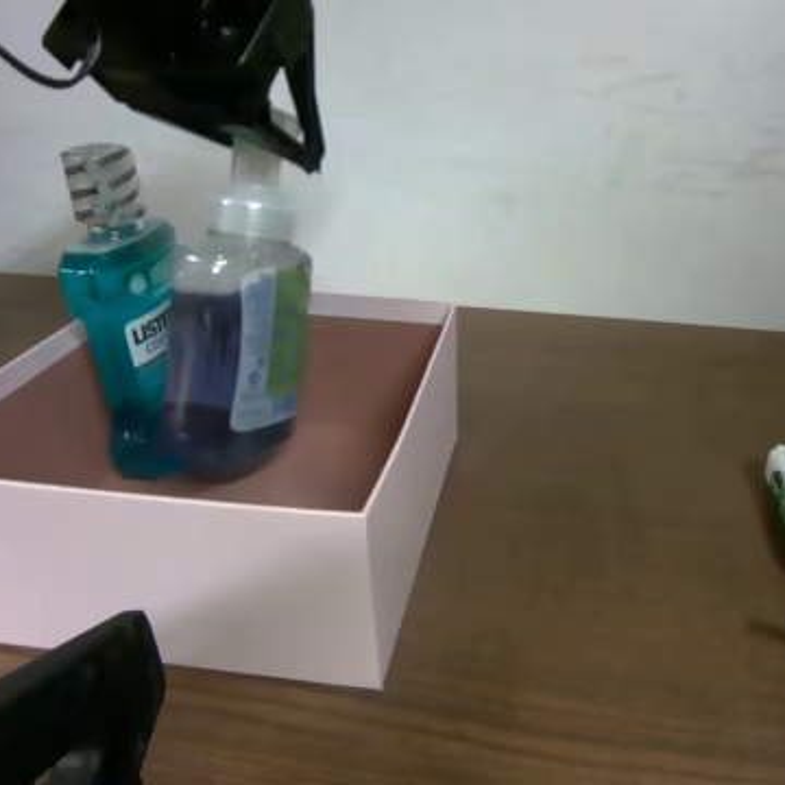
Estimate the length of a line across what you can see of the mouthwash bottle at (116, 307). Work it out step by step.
True span ≈ 16.8 cm
Edge pixels: (116, 145), (116, 467)
Span in pixels = 467 - 145 = 322 px
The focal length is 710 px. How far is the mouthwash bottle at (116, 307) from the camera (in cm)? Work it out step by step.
Distance = focal length × true span / span in pixels = 710 × 16.8 / 322 = 37.0 cm
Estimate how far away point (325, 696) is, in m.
0.284
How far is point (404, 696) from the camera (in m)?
0.285
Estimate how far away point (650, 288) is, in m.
0.611
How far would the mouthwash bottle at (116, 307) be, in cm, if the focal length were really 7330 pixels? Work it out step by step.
Distance = focal length × true span / span in pixels = 7330 × 16.8 / 322 = 382.4 cm
